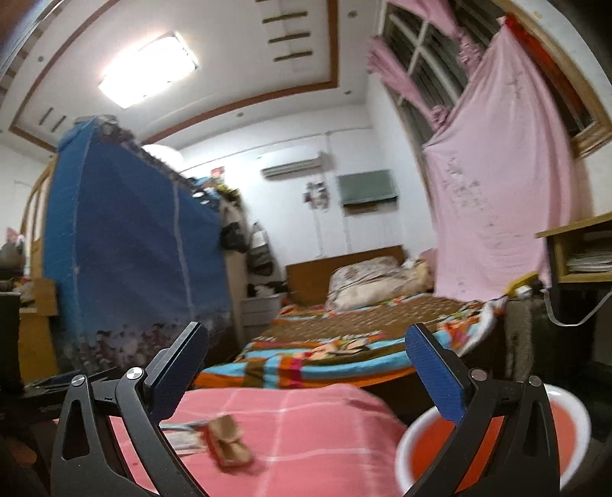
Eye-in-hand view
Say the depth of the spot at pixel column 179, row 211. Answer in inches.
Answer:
Looks like 56.5 inches.
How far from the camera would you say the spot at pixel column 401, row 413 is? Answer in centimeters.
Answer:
Approximately 60.5 centimeters.
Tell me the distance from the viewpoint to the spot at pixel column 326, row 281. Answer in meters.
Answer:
Around 2.648 meters.
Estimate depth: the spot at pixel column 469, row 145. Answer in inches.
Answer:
Depth: 41.9 inches.
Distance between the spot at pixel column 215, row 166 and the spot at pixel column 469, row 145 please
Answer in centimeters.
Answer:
roughly 316.4 centimeters
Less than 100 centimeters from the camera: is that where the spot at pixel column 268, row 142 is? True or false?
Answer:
False.
